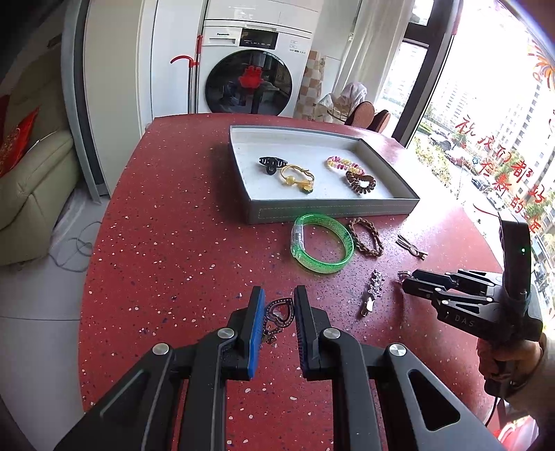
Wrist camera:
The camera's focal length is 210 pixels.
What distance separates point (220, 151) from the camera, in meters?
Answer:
0.335 m
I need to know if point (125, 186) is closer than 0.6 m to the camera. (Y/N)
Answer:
Y
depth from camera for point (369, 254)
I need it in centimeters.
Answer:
24.5 cm
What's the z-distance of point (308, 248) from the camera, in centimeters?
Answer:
23.5 cm
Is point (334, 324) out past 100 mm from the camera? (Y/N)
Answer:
Y
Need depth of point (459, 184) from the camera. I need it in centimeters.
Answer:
247.4 cm
